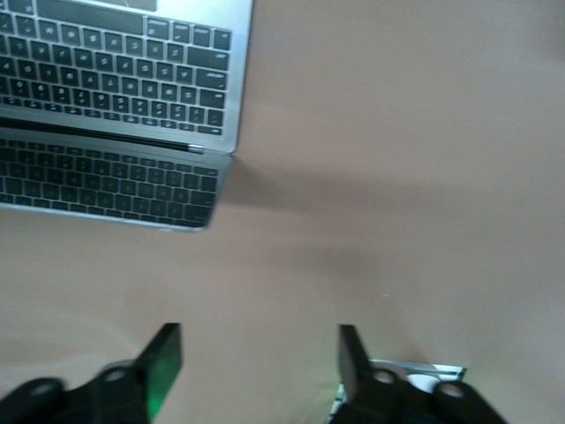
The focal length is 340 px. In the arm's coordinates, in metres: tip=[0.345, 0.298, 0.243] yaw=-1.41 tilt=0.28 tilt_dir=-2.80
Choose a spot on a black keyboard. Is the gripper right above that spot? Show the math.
Black keyboard: pixel (75, 59)
Where the gripper would land: (261, 182)
Offset right in the image: about -0.173 m
Offset up in the image: about 0.132 m
Image right, in the arm's axes = (cos(yaw), sin(yaw)) = (cos(-1.41), sin(-1.41)) = (0.160, -0.987)
Image up, in the arm's axes = (-sin(yaw), cos(yaw)) = (0.987, 0.160)
Move = offset right * image right + offset up * image up = -0.173 * (0.160, -0.987) + 0.132 * (0.987, 0.160) = (0.103, 0.192) m
Target = tip + move = (0.345, 0.298) + (0.103, 0.192) = (0.448, 0.490) m
Length of the move = sqrt(0.103^2 + 0.192^2) = 0.218 m
Lined up (within 0.02 m)? 0.218 >= 0.02, so no
